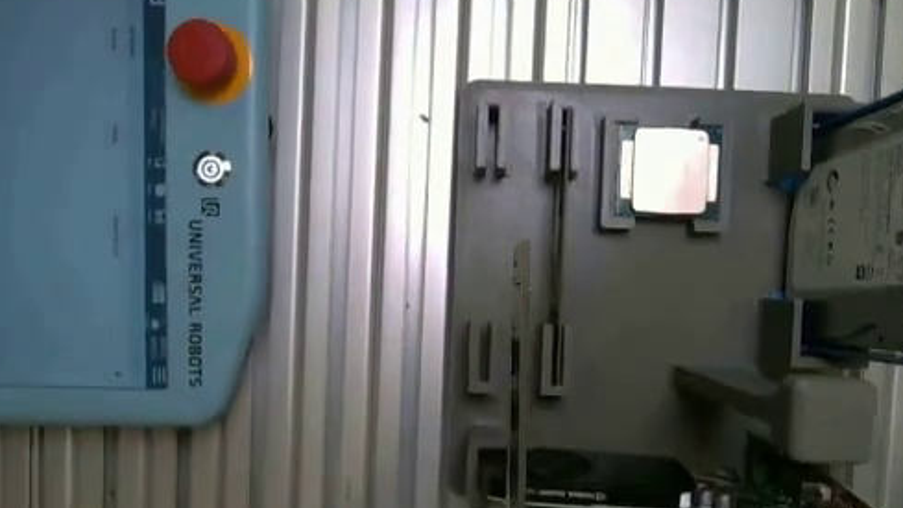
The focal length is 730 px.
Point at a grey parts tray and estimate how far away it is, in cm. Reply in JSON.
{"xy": [639, 294], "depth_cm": 37.9}
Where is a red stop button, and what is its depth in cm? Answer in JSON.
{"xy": [202, 54], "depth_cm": 31.9}
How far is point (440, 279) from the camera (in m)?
0.39
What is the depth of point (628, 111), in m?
0.37
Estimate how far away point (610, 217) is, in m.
0.37
